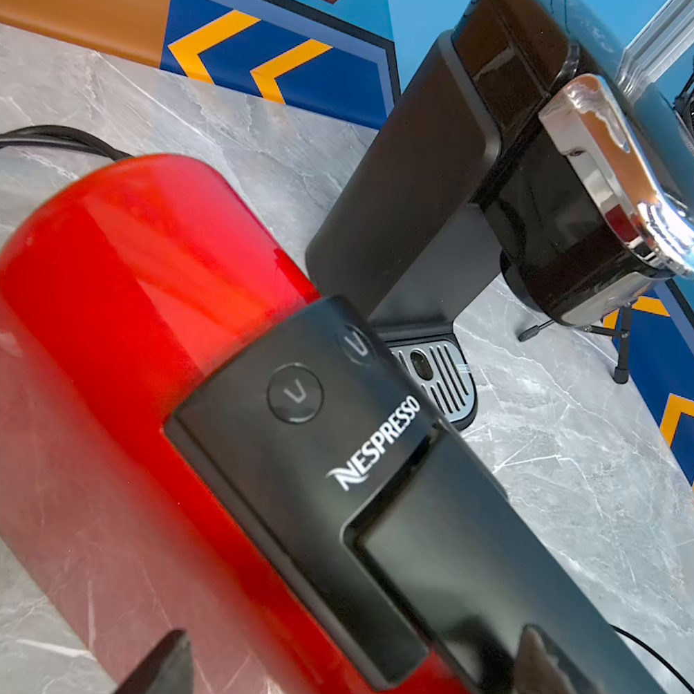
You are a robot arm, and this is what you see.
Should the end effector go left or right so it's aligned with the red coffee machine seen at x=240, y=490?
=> It's left for the red coffee machine seen at x=240, y=490.
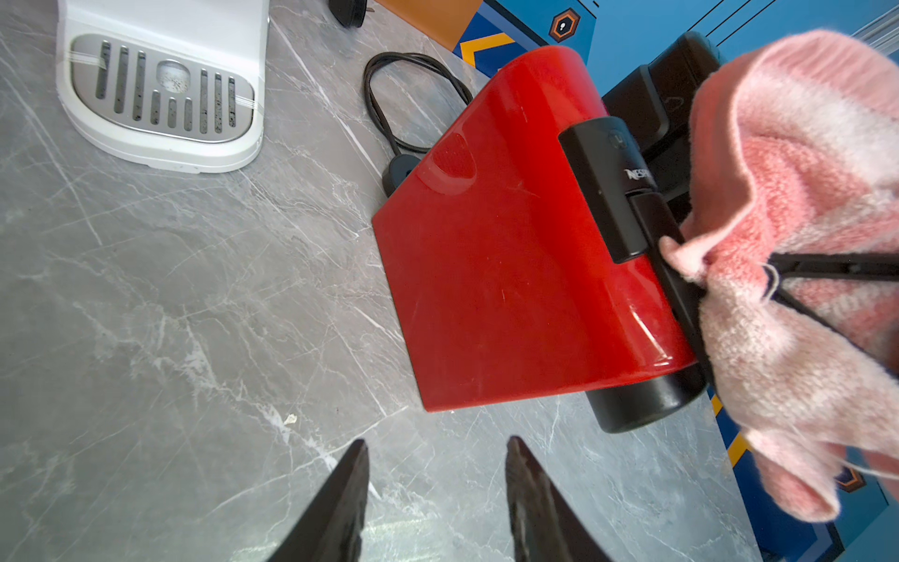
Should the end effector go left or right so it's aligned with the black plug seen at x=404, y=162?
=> It's left for the black plug seen at x=404, y=162.
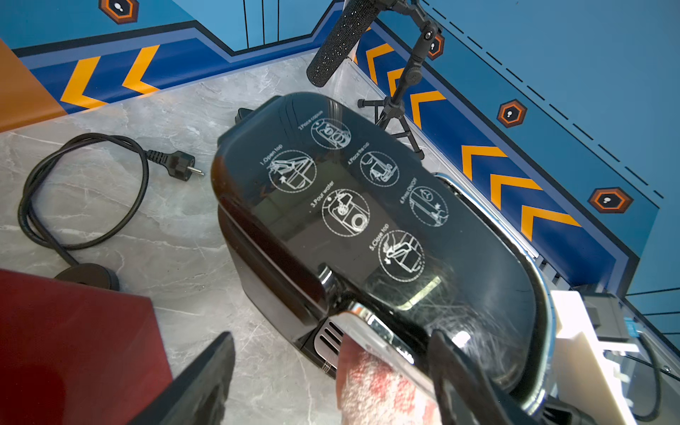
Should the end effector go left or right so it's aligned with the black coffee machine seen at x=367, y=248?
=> It's right for the black coffee machine seen at x=367, y=248.
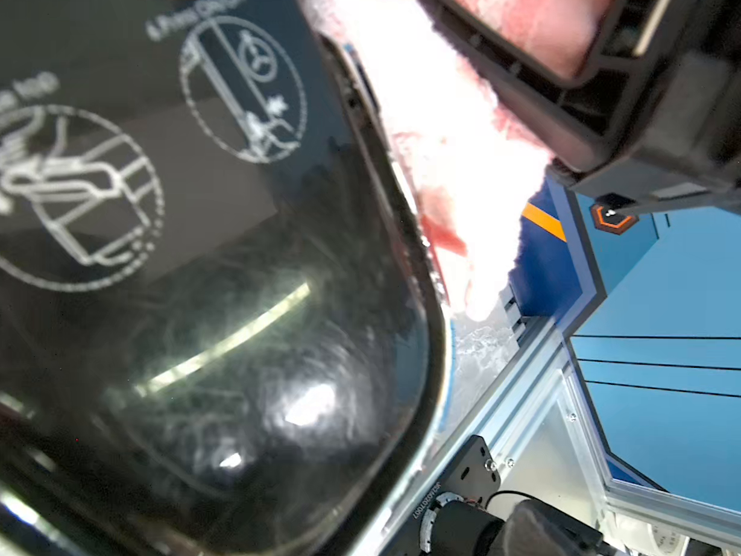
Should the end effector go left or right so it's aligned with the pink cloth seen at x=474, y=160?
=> It's right for the pink cloth seen at x=474, y=160.
